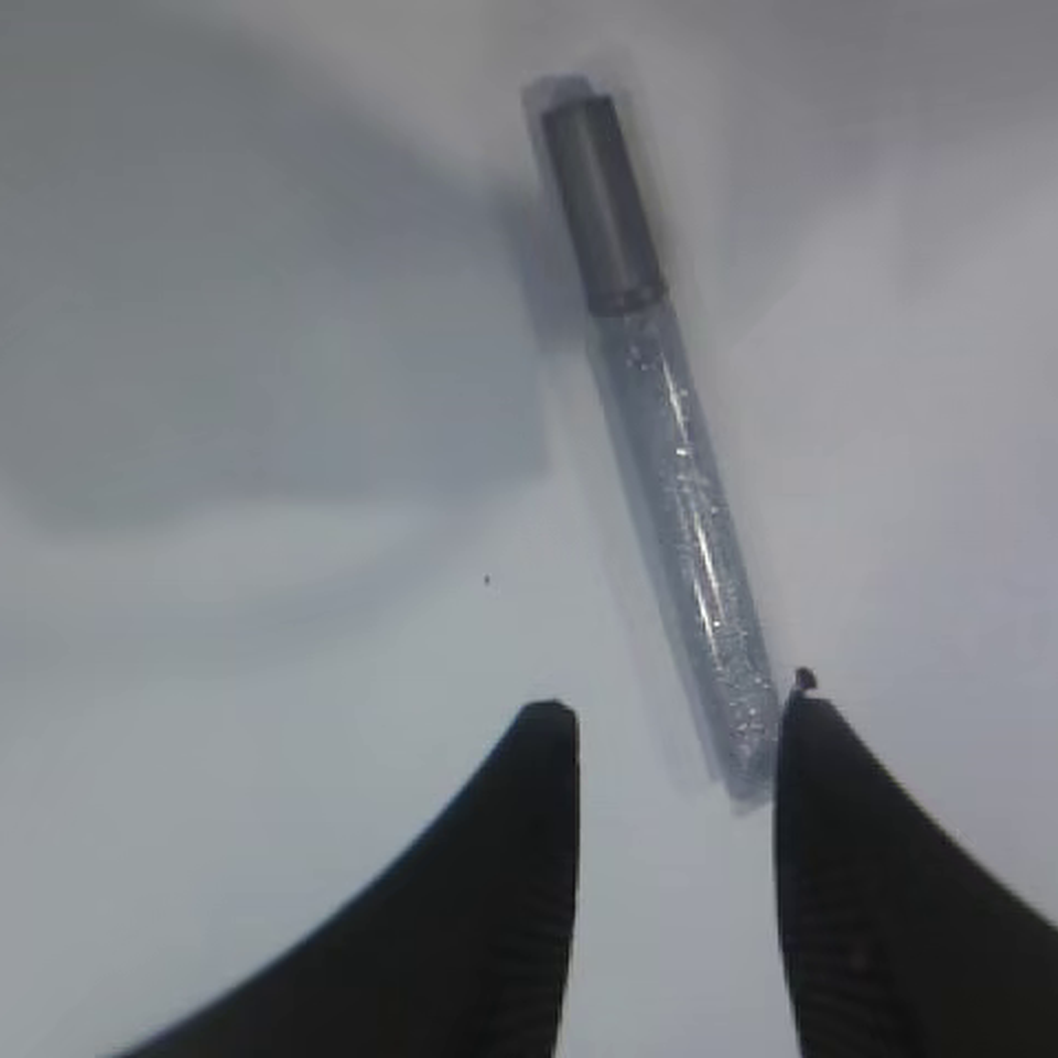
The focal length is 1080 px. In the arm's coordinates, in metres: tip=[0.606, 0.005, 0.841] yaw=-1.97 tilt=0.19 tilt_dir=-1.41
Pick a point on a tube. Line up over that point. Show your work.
Tube: pixel (653, 455)
Spot straight below the gripper: (607, 562)
Error right in the picture ≈ 0.008 m
Error up in the picture ≈ 0.020 m
Picture right, in the arm's axes = (cos(yaw), sin(yaw)) = (cos(-1.97), sin(-1.97)) = (-0.389, -0.921)
Picture up, in the arm's axes = (-sin(yaw), cos(yaw)) = (0.921, -0.389)
Move = error right × picture right + error up × picture up = 0.008 × (-0.389, -0.921) + 0.020 × (0.921, -0.389) = (0.015, -0.015) m
Goal = tip + move = (0.606, 0.005) + (0.015, -0.015) = (0.621, -0.010) m
Length of the move = √(0.015² + (-0.015)²) = 0.021 m
Lined up before moving (within 0.02 m)? 0.021 ≥ 0.02, so no
